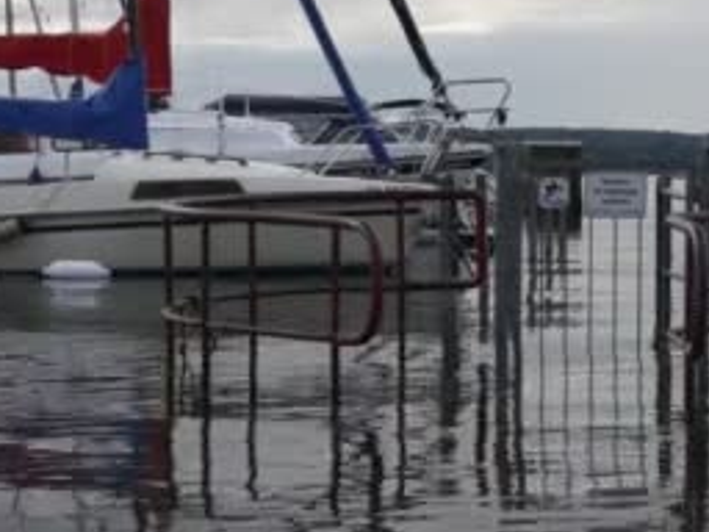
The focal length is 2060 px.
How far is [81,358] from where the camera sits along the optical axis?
19.6m

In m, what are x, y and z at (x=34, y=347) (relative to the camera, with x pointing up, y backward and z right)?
(-0.83, -20.92, -3.22)

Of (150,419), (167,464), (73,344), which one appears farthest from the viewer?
(73,344)

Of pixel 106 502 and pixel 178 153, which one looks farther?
pixel 178 153

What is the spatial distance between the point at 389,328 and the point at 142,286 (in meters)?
8.18

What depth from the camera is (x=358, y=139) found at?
3650cm

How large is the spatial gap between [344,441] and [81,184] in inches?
756

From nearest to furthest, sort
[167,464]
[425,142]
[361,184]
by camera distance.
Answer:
[167,464], [361,184], [425,142]

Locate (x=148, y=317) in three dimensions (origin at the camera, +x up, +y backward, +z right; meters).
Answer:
(-0.62, -25.13, -2.50)

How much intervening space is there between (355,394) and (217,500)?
17.4 feet

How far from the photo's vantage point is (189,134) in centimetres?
3668

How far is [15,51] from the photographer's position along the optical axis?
3335 centimetres

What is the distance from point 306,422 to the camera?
14.3m

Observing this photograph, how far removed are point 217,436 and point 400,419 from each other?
1354 millimetres

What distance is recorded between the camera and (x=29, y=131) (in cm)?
3031

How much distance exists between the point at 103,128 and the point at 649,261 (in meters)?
17.0

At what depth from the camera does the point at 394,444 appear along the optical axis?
1308 cm

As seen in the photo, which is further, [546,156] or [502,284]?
[546,156]

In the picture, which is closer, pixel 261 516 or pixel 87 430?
pixel 261 516

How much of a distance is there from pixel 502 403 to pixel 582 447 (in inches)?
89.4

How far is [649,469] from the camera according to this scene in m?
12.0

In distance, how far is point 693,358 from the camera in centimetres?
1351

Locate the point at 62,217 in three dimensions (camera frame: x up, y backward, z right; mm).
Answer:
(739, -31962, -4483)
